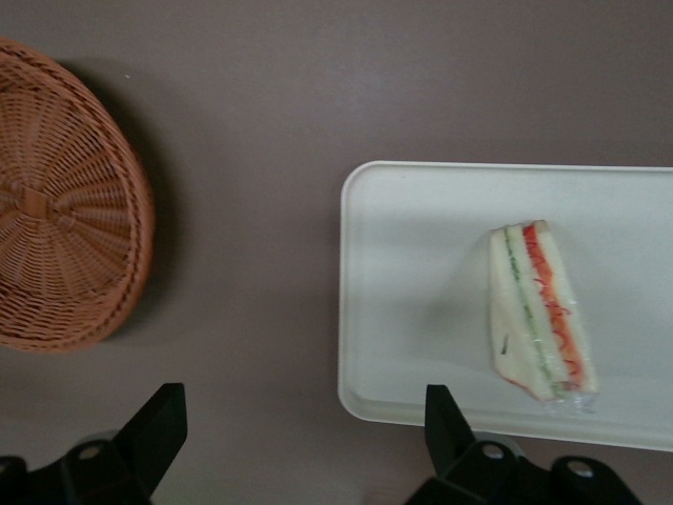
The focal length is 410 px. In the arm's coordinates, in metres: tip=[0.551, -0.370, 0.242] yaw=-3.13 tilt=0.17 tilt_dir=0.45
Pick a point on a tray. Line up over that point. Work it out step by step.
Tray: at (422, 295)
Where the gripper would land: (363, 254)
Error right in the picture ≈ 0.057 m
Error up in the picture ≈ -0.040 m
Picture right, in the arm's axes = (cos(yaw), sin(yaw)) = (cos(-3.13), sin(-3.13)) = (-1.000, -0.012)
Picture up, in the arm's axes = (-sin(yaw), cos(yaw)) = (0.012, -1.000)
Move = error right · picture right + error up · picture up = 0.057 · (-1.000, -0.012) + (-0.040) · (0.012, -1.000) = (-0.057, 0.039) m
Target = tip + move = (0.551, -0.370) + (-0.057, 0.039) = (0.494, -0.331) m
Distance to move = √((-0.057)² + 0.039²) = 0.069 m
Lined up before the move (within 0.02 m)? 0.069 ≥ 0.02, so no
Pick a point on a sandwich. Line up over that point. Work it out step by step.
Sandwich: at (539, 312)
Where the gripper would land: (363, 254)
Error right in the picture ≈ 0.144 m
Error up in the picture ≈ -0.030 m
Picture right, in the arm's axes = (cos(yaw), sin(yaw)) = (cos(-3.13), sin(-3.13)) = (-1.000, -0.012)
Picture up, in the arm's axes = (-sin(yaw), cos(yaw)) = (0.012, -1.000)
Move = error right · picture right + error up · picture up = 0.144 · (-1.000, -0.012) + (-0.030) · (0.012, -1.000) = (-0.144, 0.028) m
Target = tip + move = (0.551, -0.370) + (-0.144, 0.028) = (0.407, -0.342) m
Distance to move = √((-0.144)² + 0.028²) = 0.147 m
Lined up before the move (within 0.02 m)? 0.147 ≥ 0.02, so no
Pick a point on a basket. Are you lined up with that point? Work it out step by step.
Basket: at (64, 254)
Where the gripper would land: (363, 254)
Error right in the picture ≈ -0.309 m
Error up in the picture ≈ -0.002 m
Picture right, in the arm's axes = (cos(yaw), sin(yaw)) = (cos(-3.13), sin(-3.13)) = (-1.000, -0.012)
Picture up, in the arm's axes = (-sin(yaw), cos(yaw)) = (0.012, -1.000)
Move = error right · picture right + error up · picture up = -0.309 · (-1.000, -0.012) + (-0.002) · (0.012, -1.000) = (0.309, 0.006) m
Target = tip + move = (0.551, -0.370) + (0.309, 0.006) = (0.860, -0.364) m
Distance to move = √(0.309² + 0.006²) = 0.309 m
Lined up (within 0.02 m)? 0.309 ≥ 0.02, so no
